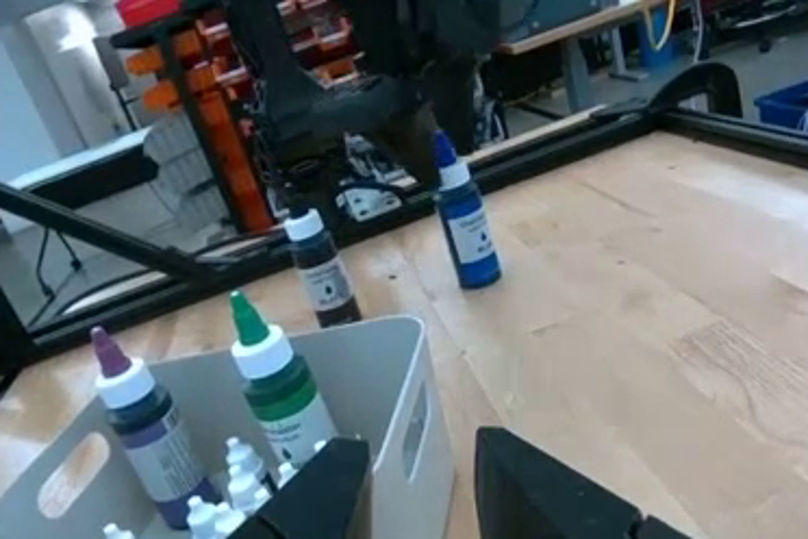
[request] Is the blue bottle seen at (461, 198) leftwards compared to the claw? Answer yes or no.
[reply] no
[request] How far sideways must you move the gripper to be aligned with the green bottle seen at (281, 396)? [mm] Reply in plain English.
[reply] Measured left/right from the fingertips, the green bottle seen at (281, 396) sits 46 millimeters left.
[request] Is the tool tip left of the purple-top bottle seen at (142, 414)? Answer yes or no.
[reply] no
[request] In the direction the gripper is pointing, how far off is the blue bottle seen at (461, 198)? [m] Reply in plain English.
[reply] The forward distance from the fingertips along the tool axis to the blue bottle seen at (461, 198) is 0.42 meters.
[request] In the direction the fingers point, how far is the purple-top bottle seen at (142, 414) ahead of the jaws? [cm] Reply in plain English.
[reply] Depth-wise, along the approach, the purple-top bottle seen at (142, 414) lies in front of the fingers by 23 centimeters.
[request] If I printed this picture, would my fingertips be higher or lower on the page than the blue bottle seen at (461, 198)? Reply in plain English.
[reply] In the picture, the fingertips appear lower than the blue bottle seen at (461, 198).
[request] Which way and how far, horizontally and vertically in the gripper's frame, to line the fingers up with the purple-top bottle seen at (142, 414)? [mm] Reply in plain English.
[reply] The alignment correction needed for the purple-top bottle seen at (142, 414) in the end effector's frame is 119 millimeters left and 109 millimeters down.
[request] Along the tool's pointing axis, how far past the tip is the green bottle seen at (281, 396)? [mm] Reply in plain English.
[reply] In the pointing direction, the distance still to close between the jaws and the green bottle seen at (281, 396) is 206 millimeters.
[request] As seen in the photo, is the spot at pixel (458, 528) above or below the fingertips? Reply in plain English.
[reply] In the photo, the spot at pixel (458, 528) is below the fingertips.
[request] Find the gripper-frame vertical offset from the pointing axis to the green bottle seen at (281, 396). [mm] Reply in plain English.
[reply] The up/down move of the end effector in its own frame that lines it up with the green bottle seen at (281, 396) is 89 millimeters down.
